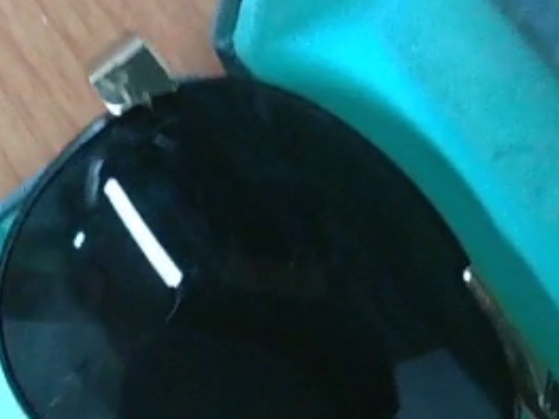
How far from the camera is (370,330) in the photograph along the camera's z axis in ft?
0.313

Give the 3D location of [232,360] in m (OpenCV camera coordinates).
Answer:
(-0.005, 0.017, 0.094)

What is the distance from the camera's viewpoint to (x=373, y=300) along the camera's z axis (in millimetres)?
95

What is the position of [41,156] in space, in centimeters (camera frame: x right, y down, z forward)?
(-3.6, -0.8, 12.4)

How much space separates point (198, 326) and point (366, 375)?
0.020 metres

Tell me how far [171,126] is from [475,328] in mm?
41

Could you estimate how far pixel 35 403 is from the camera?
3.70 inches

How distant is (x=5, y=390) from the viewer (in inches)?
4.52

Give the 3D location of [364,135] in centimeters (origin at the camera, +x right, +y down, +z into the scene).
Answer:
(1.0, -0.9, 9.9)

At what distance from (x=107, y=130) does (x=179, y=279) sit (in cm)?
1.8

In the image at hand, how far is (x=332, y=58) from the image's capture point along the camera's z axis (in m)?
0.095

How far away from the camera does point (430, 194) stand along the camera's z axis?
0.317 ft

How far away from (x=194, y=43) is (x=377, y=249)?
0.052 metres

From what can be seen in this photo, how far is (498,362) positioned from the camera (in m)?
0.098

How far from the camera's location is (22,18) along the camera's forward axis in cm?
12.5

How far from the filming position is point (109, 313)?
0.304 ft

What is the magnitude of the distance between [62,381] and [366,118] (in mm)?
46
